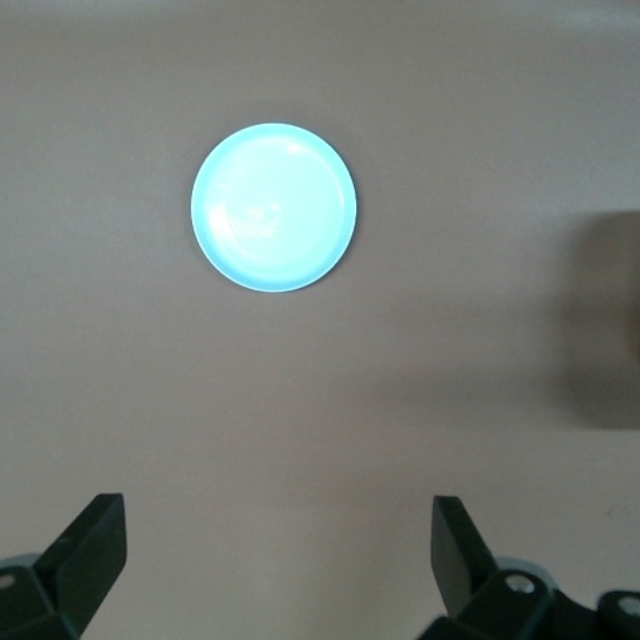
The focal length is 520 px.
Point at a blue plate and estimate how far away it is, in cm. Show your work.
Position in the image: (274, 205)
Opposite edges: (273, 124), (273, 291)
Size in the image = 291 - 124 = 167 px
Physical size ≈ 18.4 cm
Distance = focal length · physical size / size in the image = 520 · 18.4 / 167 = 57.3 cm
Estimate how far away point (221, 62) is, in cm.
57.9
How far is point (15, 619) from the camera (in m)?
0.094
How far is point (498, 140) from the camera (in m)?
0.582
